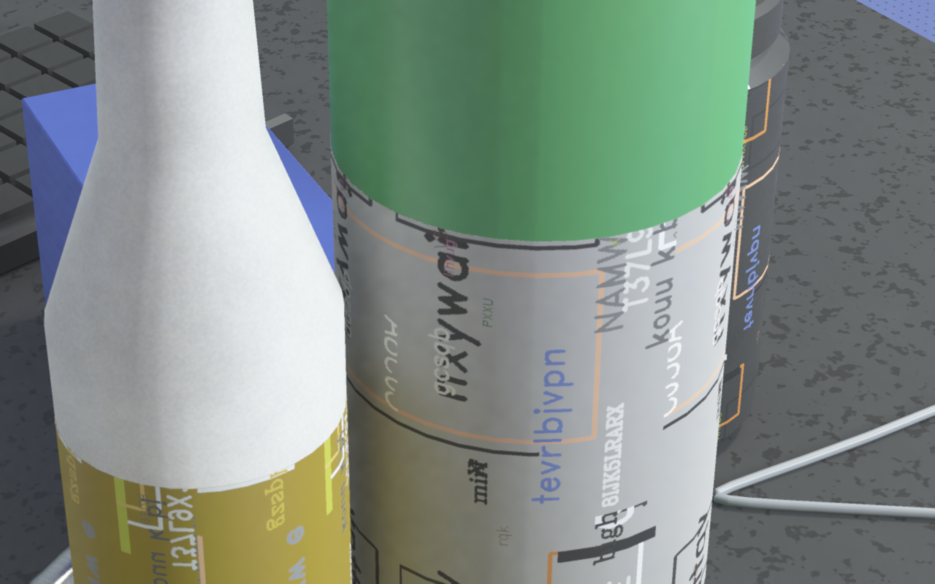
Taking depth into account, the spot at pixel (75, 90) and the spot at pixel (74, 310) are 9.6 in apart.
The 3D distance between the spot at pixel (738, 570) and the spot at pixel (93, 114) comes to 9.0 in.
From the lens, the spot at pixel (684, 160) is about 16.6 in away.
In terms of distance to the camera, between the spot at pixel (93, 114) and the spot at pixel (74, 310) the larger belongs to the spot at pixel (93, 114).
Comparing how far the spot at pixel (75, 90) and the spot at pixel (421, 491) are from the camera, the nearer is the spot at pixel (421, 491).
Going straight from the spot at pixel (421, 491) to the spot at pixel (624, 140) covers 3.8 in.
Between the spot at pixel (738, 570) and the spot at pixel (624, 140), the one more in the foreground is the spot at pixel (624, 140).
